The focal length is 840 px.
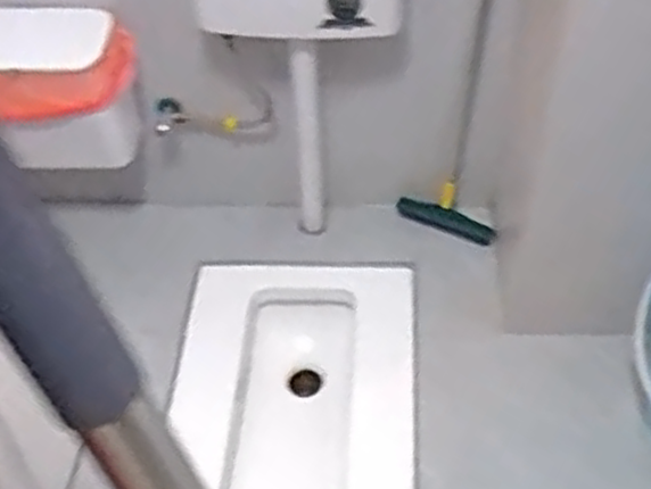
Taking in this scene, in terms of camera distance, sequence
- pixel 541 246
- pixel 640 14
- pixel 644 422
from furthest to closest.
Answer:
pixel 541 246
pixel 644 422
pixel 640 14

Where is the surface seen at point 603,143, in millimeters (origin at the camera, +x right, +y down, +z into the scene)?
(490, -176, 1412)

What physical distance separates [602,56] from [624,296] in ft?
1.651

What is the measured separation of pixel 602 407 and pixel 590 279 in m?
0.246

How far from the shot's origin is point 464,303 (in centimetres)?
165.0

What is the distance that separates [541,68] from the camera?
1375 millimetres

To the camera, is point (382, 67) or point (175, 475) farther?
point (382, 67)

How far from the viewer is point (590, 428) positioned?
4.883 feet

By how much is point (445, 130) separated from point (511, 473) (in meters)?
0.641

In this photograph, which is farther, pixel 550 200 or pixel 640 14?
pixel 550 200

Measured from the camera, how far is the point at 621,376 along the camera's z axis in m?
1.515

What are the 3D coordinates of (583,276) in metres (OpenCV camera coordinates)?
(0.507, 0.064, 1.602)

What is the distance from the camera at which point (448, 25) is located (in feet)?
4.716

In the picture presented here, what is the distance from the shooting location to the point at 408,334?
1.662 m

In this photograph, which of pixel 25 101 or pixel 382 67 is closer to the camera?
pixel 25 101

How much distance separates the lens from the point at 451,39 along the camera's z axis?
4.756 ft

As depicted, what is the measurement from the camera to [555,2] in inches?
49.37

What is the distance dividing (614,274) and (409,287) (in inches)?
15.90

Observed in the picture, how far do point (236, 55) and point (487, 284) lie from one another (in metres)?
0.663

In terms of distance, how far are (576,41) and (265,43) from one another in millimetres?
518

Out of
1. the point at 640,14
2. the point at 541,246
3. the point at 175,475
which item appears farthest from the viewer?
the point at 541,246

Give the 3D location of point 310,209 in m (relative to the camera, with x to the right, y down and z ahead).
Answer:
(-0.026, -0.075, 1.749)

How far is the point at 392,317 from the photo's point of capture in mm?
1680
